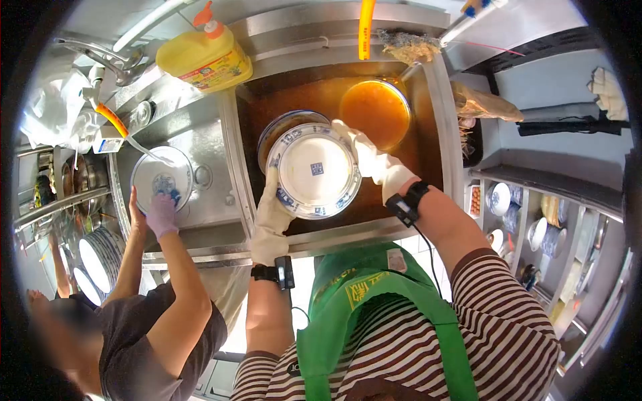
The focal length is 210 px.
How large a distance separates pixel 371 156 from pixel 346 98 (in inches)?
9.79

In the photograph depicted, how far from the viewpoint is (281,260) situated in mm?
408

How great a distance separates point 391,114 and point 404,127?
0.197 ft

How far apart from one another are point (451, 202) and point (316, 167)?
0.286 metres

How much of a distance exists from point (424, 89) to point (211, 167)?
0.818 meters

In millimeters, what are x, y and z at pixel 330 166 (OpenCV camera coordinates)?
(11, -73, 429)

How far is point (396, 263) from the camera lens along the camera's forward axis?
570 mm

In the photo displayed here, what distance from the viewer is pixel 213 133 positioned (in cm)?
68.0

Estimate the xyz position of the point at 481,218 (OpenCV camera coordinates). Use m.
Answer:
(1.220, 0.137, 1.265)

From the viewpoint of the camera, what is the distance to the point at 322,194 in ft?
1.486

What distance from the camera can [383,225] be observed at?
63.3 cm

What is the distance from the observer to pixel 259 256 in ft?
1.382

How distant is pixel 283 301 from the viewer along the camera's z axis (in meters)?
0.379

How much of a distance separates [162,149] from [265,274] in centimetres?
57.0

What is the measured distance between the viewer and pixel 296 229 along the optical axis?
591 millimetres

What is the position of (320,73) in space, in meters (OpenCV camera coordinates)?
(-0.015, -0.386, 0.539)

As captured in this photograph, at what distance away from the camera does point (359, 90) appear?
56.1 cm
